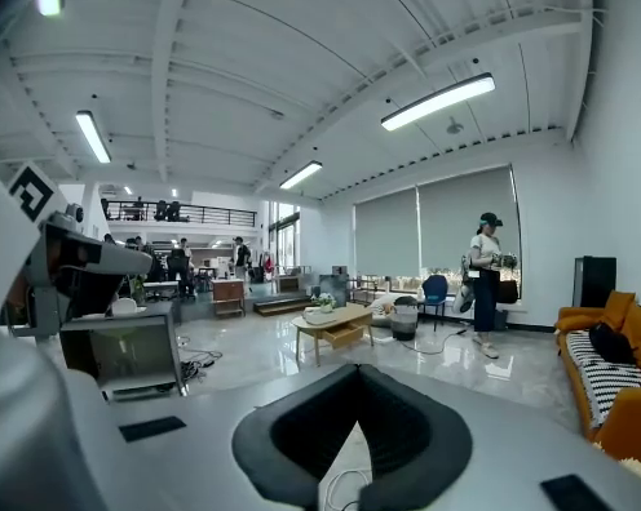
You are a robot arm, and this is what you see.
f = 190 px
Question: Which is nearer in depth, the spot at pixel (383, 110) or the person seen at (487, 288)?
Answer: the person seen at (487, 288)

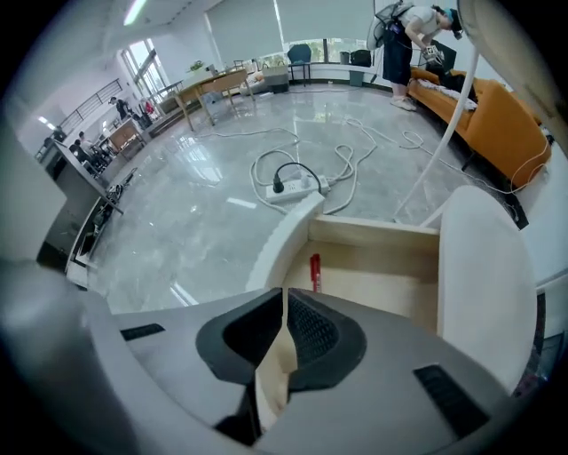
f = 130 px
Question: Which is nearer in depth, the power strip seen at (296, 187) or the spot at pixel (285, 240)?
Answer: the spot at pixel (285, 240)

